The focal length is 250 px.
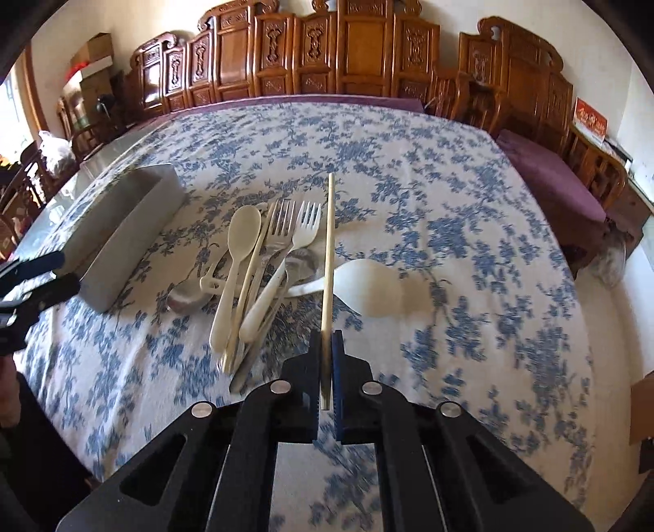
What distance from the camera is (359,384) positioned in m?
0.084

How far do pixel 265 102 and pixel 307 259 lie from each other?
1.106 metres

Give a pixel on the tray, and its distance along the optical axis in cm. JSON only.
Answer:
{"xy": [123, 229], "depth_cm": 20.5}

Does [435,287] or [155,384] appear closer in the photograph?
[155,384]

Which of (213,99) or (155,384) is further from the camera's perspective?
(213,99)

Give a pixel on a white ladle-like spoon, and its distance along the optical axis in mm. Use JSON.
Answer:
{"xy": [368, 286], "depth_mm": 189}

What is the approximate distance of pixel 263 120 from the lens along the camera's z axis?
18.80 inches

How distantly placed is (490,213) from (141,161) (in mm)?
696

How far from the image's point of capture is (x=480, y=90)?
1.759ft

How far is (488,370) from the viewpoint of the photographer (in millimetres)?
163

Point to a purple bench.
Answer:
(548, 172)

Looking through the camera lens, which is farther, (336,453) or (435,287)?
(435,287)

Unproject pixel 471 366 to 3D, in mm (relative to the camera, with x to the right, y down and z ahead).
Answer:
(116, 72, 167)

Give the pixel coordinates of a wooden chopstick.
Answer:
(329,253)

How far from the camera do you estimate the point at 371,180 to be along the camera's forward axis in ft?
1.021

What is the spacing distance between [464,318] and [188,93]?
5.833 feet

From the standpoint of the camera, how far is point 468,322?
0.625 ft

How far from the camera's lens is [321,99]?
0.928 metres

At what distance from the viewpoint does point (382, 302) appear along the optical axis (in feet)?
0.635

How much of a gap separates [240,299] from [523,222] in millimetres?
370

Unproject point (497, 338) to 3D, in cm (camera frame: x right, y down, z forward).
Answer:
(15.0, 5.4, 17.9)
